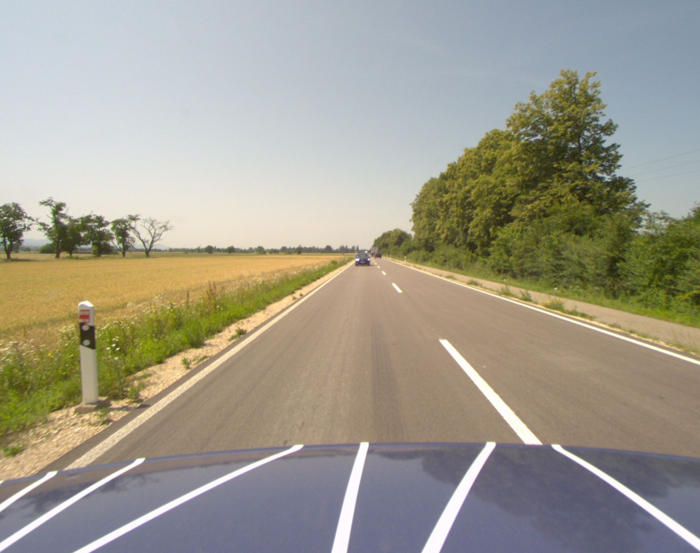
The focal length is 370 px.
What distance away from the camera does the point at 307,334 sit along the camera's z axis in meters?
7.94

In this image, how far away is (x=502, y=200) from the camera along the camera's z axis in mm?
29926

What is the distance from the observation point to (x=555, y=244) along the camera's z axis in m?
17.7

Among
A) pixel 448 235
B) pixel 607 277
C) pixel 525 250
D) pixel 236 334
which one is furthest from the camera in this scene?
pixel 448 235

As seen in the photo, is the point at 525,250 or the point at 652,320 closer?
the point at 652,320

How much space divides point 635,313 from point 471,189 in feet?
87.2

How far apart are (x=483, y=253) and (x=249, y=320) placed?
27638mm

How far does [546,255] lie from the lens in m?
18.9

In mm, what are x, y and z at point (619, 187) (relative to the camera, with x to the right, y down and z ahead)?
(18518, -6071, 24445)

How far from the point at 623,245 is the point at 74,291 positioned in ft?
75.3

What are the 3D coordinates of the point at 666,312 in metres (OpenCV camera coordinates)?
(9.64, 1.08, 11.00)

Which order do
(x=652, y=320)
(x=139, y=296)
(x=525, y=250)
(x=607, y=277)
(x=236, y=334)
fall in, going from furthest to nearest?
(x=525, y=250) → (x=139, y=296) → (x=607, y=277) → (x=652, y=320) → (x=236, y=334)

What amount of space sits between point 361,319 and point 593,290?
11.3 meters

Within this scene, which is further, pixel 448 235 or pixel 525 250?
pixel 448 235

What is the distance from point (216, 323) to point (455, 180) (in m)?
41.8

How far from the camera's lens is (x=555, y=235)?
17.7 metres

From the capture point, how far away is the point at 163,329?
8.57 meters

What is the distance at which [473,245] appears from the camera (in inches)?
1513

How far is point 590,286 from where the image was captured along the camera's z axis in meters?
15.3

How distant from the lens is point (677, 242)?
36.7ft

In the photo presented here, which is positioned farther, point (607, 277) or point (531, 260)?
point (531, 260)

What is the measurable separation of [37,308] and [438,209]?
156ft

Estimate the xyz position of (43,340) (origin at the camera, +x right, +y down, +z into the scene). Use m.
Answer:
(-6.71, 1.39, 8.63)
